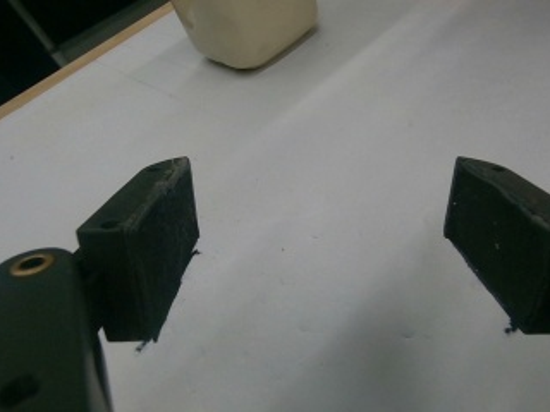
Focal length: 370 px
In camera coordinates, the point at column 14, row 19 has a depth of 133.3 cm.
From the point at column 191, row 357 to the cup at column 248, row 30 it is 19.7 cm.
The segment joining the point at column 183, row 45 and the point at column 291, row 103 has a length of 16.2 cm.
